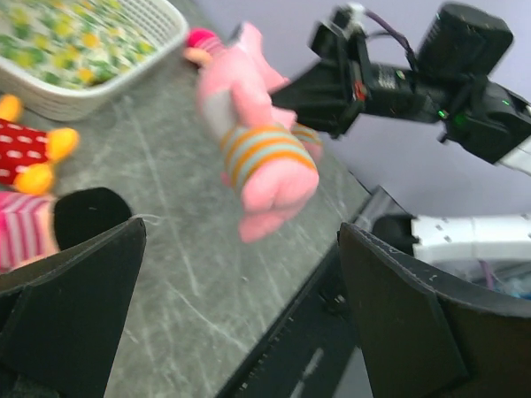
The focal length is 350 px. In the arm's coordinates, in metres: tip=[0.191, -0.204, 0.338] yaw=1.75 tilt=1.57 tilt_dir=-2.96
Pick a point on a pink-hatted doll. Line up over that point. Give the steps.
Pink-hatted doll: at (270, 168)
Spot straight below the gripper: (102, 370)
Error right in the picture ≈ 0.043 m
Error up in the picture ≈ 0.090 m
Picture right, in the arm's axes = (cos(yaw), sin(yaw)) = (cos(1.75), sin(1.75)) = (-0.178, 0.984)
Picture up, in the arm's axes = (-sin(yaw), cos(yaw)) = (-0.984, -0.178)
Move = error right × picture right + error up × picture up = 0.043 × (-0.178, 0.984) + 0.090 × (-0.984, -0.178) = (-0.096, 0.026) m
Target = tip + move = (0.191, -0.204) + (-0.096, 0.026) = (0.095, -0.178) m
Distance to move = √((-0.096)² + 0.026²) = 0.099 m
Lined up already (within 0.02 m)? 0.099 ≥ 0.02, so no
